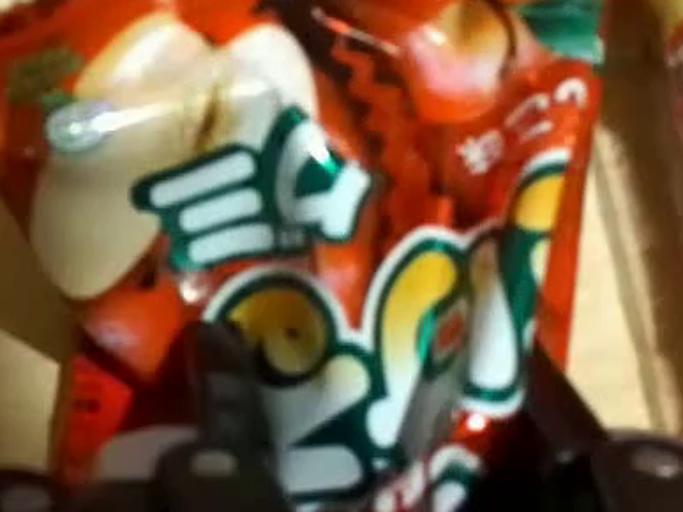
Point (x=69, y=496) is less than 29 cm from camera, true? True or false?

true

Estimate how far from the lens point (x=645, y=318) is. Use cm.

19.9

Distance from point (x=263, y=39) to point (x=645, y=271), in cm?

8.3

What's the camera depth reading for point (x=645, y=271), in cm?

19.9

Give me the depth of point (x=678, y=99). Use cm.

18.2

